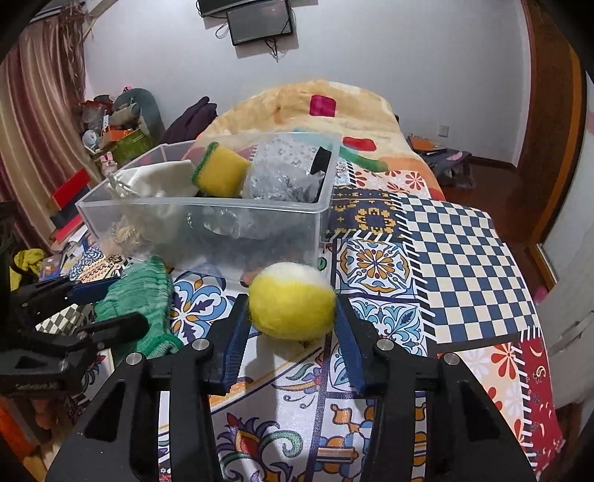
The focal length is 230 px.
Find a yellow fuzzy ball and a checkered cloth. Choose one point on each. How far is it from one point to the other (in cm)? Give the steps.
Yellow fuzzy ball: pixel (291, 297), depth: about 10.0 cm
Checkered cloth: pixel (477, 293), depth: about 14.0 cm
Offset across the image: about 15.5 cm
Depth offset = 14.0 - 10.0 = 4.0 cm
Distance = sqrt(offset across the image^2 + depth offset^2) = sqrt(15.5^2 + 4.0^2) = 16.0 cm
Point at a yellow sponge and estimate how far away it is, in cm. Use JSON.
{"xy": [219, 174], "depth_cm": 14.2}
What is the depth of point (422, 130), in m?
1.319
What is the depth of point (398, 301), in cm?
14.7
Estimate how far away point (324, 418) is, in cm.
9.4
